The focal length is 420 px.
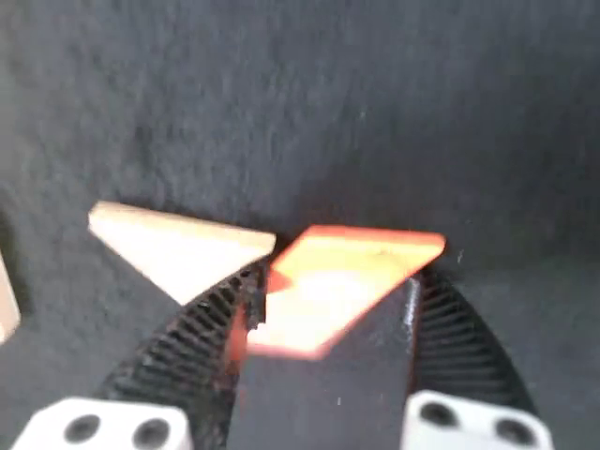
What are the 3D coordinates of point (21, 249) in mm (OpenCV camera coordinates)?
(-79, 9, 124)

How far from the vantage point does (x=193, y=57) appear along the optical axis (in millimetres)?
90

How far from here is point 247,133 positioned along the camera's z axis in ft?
0.322

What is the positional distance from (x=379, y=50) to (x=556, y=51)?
3.5 cm

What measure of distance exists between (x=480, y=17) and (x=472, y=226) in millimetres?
50

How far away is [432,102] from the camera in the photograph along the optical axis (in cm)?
9.2

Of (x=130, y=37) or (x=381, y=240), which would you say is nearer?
(x=130, y=37)

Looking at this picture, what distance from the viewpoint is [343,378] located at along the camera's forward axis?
147 mm

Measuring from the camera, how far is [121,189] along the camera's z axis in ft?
0.361

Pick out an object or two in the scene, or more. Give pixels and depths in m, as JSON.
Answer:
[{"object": "tan triangle", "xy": [178, 247], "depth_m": 0.115}]

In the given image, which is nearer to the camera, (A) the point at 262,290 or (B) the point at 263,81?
(B) the point at 263,81

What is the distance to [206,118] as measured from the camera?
9.8 cm

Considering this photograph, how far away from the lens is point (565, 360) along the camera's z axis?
13.4cm

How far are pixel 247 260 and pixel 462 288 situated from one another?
0.201 ft

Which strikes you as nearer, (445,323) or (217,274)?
(445,323)

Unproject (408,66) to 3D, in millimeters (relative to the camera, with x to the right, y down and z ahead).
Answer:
(23, -31, 88)

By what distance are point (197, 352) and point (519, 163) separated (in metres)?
0.084

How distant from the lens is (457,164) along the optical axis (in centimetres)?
10.0
